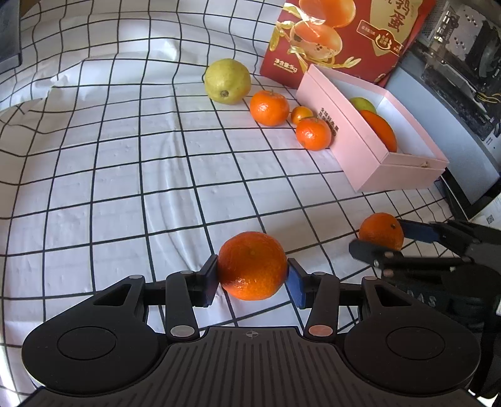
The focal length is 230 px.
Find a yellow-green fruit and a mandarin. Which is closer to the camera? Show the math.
Yellow-green fruit: at (227, 79), depth ≈ 24.3 cm
Mandarin: at (251, 260), depth ≈ 12.6 cm
Depths: 12.6 < 24.3
Answer: mandarin
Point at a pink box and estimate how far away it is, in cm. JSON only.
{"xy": [371, 168], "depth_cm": 22.6}
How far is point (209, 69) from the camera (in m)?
0.248
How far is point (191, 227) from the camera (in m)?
0.179
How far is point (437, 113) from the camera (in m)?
0.307
